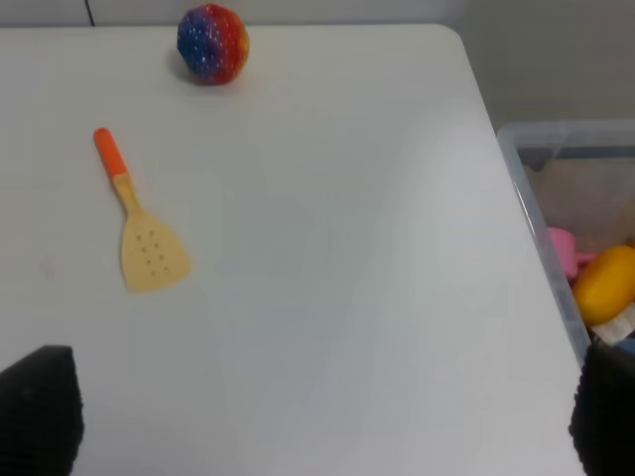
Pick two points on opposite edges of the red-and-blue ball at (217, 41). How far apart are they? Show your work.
True size ≈ 6.1 cm
Edges: (184, 58), (244, 28)
Size in the image = √((244 − 184)² + (58 − 28)²) = 67 px
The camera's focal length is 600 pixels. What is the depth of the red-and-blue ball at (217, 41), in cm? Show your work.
Depth = focal length × true size ÷ size in the image = 600 × 6.1 ÷ 67 = 54.6 cm
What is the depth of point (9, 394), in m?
0.094
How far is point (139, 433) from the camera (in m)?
0.394
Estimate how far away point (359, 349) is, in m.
0.439
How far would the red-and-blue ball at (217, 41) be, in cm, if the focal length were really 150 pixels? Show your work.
Depth = focal length × true size ÷ size in the image = 150 × 6.1 ÷ 67 = 13.7 cm
